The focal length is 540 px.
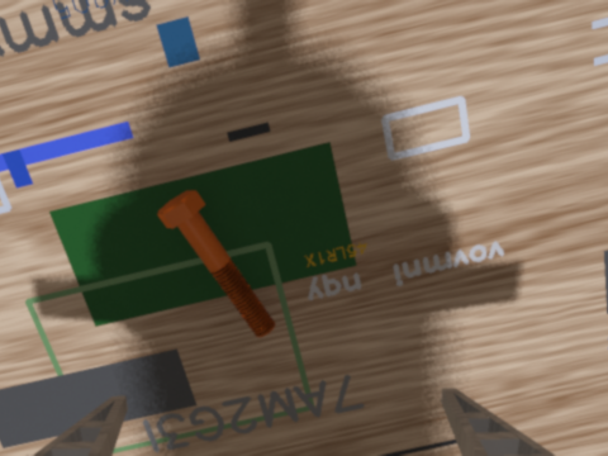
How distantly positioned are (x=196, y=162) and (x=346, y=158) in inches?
1.83

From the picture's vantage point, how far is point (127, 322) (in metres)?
0.18

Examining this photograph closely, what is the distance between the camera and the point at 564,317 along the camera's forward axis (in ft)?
0.63

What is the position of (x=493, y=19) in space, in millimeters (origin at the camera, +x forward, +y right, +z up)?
(159, 54, 60)

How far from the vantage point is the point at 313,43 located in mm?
158

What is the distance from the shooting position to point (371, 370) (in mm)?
195

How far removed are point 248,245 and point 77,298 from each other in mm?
61

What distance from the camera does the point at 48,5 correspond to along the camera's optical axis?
149mm

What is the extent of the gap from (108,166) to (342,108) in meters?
0.07

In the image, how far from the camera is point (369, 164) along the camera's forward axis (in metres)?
0.17

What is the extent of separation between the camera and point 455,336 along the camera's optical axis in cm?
19.3

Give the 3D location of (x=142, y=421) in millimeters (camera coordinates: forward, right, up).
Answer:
(196, -59, -71)

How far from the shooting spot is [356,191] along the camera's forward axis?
6.82 inches

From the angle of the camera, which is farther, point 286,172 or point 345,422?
point 345,422

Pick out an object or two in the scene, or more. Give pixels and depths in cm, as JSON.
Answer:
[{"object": "bolt", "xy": [215, 259], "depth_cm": 16.7}]

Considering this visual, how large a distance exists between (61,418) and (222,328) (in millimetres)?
70
